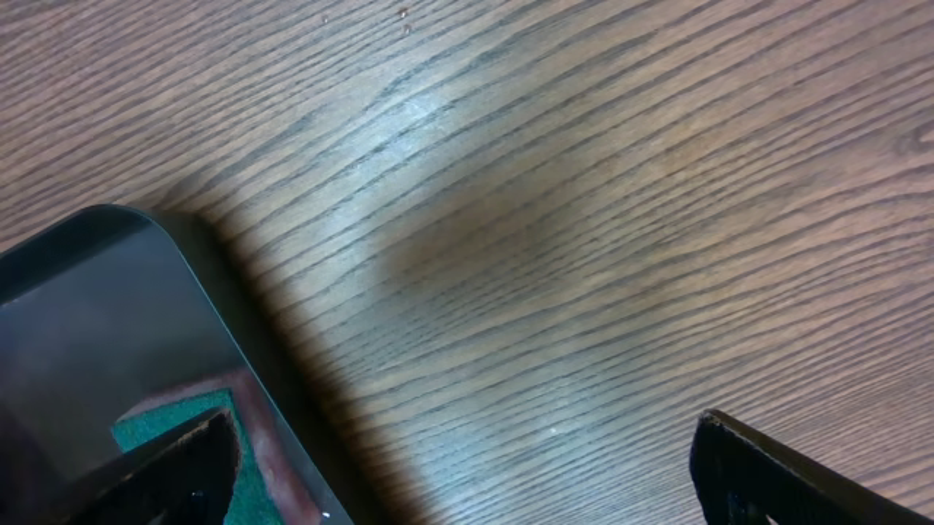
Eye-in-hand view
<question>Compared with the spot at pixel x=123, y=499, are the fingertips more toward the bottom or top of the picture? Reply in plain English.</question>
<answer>The fingertips are nearer the top of the picture than the spot at pixel x=123, y=499.</answer>
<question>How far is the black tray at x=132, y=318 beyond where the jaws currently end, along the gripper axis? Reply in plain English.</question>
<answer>For the fingertips to be even with the black tray at x=132, y=318, the arm must advance 4.5 inches.</answer>
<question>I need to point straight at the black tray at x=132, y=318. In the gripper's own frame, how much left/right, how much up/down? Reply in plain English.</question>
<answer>Aligning the claw with the black tray at x=132, y=318 in gripper coordinates takes 6.1 inches left and 1.7 inches down.</answer>
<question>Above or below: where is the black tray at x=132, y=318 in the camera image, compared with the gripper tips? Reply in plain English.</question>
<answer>The black tray at x=132, y=318 appears above the gripper tips in the camera image.</answer>
